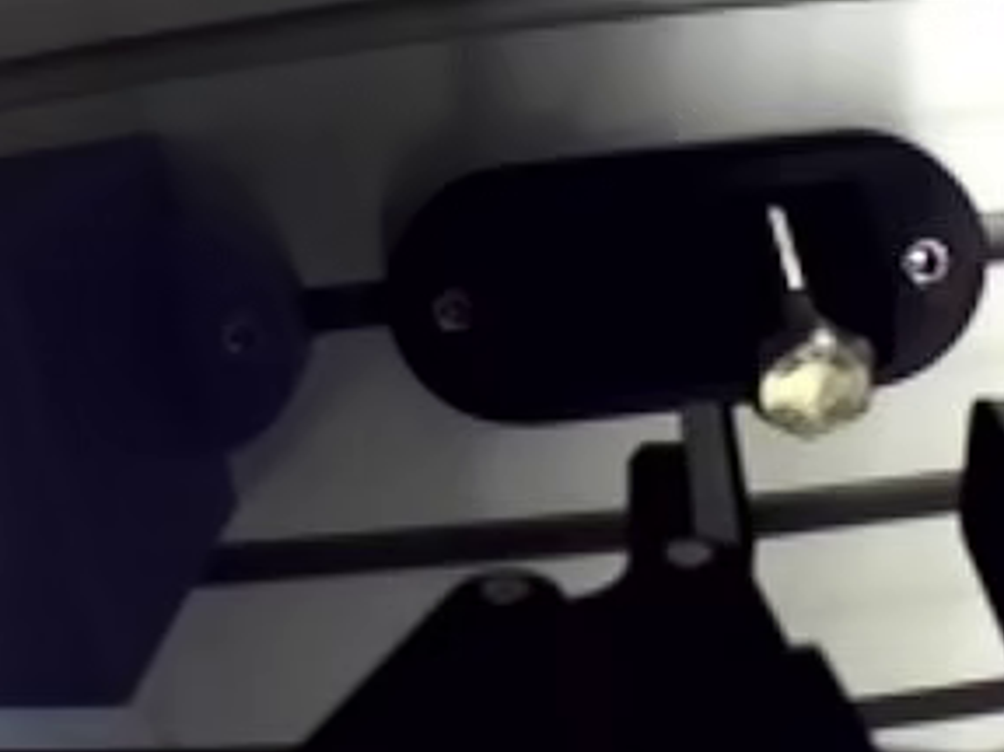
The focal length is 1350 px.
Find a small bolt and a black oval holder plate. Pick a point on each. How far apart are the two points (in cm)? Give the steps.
Small bolt: pixel (925, 257), depth ≈ 22.6 cm
Black oval holder plate: pixel (582, 295), depth ≈ 22.5 cm
Difference across the image ≈ 5.9 cm
Depth difference = 22.6 - 22.5 = 0.1 cm
Total distance = √(difference across the image² + depth difference²) = √(5.9² + 0.1²) = 5.9 cm
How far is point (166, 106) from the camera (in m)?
0.23
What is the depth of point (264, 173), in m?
0.23
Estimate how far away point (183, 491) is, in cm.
22.1
